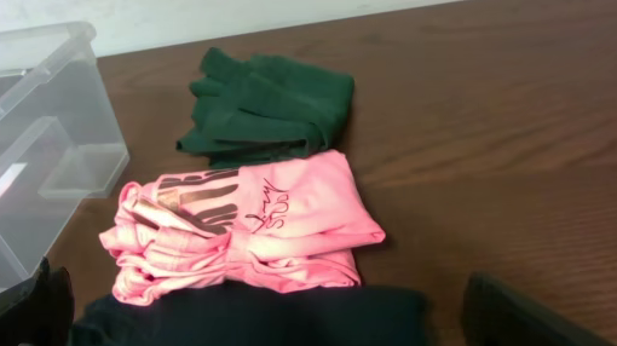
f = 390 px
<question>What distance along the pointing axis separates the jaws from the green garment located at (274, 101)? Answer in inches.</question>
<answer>10 inches.</answer>
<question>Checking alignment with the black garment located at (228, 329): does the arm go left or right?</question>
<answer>Left.</answer>
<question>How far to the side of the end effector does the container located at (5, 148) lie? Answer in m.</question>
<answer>Left: 0.16 metres.</answer>
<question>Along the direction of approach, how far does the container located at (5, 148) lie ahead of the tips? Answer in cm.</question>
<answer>15 centimetres.</answer>
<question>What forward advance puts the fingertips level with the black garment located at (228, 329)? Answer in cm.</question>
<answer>9 centimetres.</answer>
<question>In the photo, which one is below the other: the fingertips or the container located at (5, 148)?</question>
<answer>In the photo, the fingertips are below the container located at (5, 148).</answer>
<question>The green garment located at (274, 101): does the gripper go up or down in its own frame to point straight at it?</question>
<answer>Down.</answer>
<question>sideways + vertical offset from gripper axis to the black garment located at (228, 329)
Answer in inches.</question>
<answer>Left: 1 inch, down: 4 inches.</answer>
